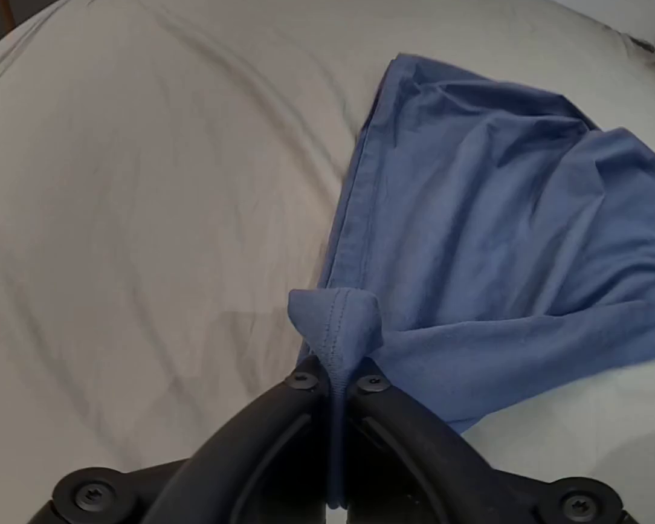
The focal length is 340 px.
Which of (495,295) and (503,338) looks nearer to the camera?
(503,338)

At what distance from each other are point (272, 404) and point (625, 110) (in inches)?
27.50

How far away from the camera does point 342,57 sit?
36.4 centimetres

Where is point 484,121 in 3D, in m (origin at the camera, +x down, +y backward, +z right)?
(-0.124, -0.272, 0.143)

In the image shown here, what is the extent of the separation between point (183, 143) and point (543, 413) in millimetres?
344

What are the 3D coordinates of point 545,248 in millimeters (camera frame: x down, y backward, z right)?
(-5, -219, 159)

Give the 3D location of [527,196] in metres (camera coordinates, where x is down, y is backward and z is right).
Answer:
(-0.050, -0.248, 0.164)

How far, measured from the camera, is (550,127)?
11.01 inches

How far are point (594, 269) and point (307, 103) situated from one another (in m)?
0.295

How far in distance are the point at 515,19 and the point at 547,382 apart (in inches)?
30.40

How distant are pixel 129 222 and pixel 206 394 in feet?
0.447

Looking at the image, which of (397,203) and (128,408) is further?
(397,203)

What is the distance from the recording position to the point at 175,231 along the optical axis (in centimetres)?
22.8

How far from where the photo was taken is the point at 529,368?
16.5 centimetres

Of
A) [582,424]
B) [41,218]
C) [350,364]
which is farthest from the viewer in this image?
[41,218]

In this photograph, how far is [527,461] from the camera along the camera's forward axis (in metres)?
0.171

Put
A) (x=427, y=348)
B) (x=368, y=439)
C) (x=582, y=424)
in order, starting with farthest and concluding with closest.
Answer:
(x=582, y=424)
(x=427, y=348)
(x=368, y=439)

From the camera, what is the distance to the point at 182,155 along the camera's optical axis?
0.865 ft

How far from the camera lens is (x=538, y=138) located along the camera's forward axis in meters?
0.279

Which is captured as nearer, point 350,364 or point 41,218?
point 350,364

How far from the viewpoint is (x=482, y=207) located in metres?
0.236

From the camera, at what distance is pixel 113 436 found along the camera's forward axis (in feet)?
0.527

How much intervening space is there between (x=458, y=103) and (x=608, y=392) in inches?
11.31
